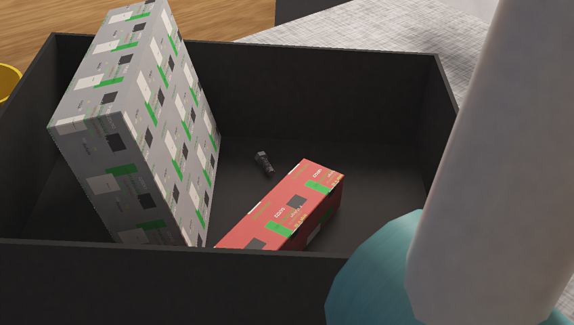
**Which is at less depth: the spot at (33, 47) or the box @ (141, 130)?**
box @ (141, 130)

**Need depth of the spot at (4, 110) from the camera. I need it in mm. Just the number.**
532

**Between the bolt @ (264, 161) and the spot at (566, 298), which is nearer the lens?**
spot at (566, 298)

**What distance is the spot at (58, 26) from the camera at? I need it in mm. Just the number.**
1100

**Looking at this photo, what's the depth of the spot at (219, 48)? I need it in mm. Just the number.**
653

